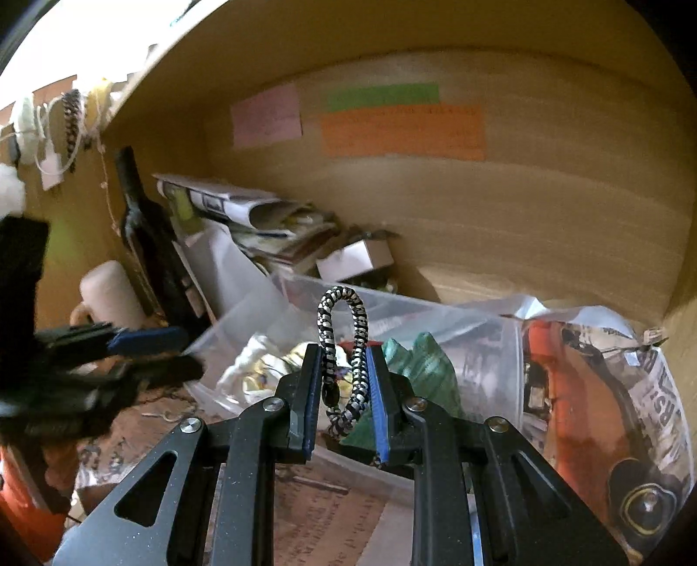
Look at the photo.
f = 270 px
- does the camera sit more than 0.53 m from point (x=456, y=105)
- no
